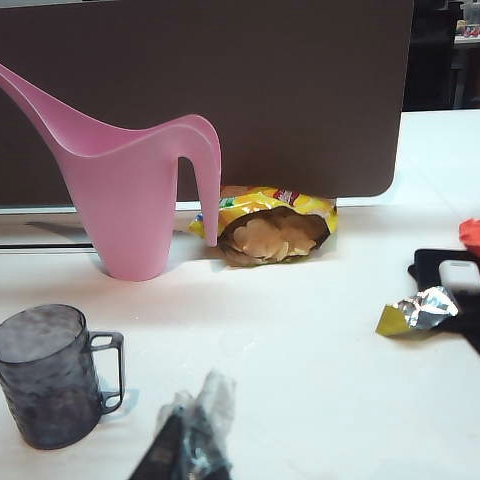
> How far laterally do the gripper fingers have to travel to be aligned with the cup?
13.4 cm to the left
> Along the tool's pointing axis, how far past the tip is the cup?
18.5 cm
